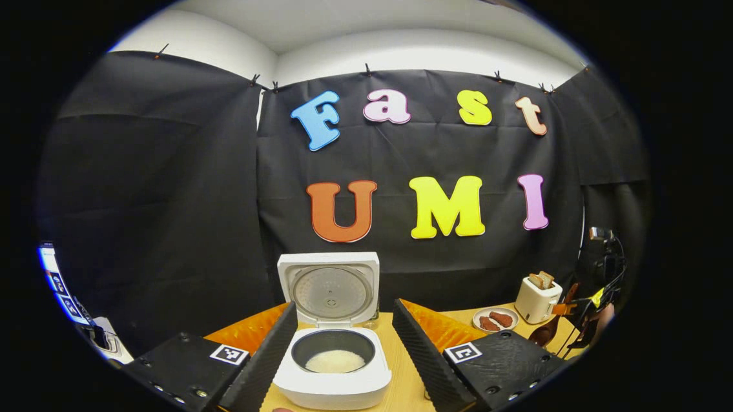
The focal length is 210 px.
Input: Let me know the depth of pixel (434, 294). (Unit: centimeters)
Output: 75.1 centimeters
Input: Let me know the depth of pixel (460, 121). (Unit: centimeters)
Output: 79.9 centimeters
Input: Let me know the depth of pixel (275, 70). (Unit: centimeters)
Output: 125.5 centimeters
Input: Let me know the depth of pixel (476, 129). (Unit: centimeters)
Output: 78.7 centimeters
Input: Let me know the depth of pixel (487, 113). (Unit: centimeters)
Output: 77.8 centimeters
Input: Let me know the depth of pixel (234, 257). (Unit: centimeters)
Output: 67.3 centimeters
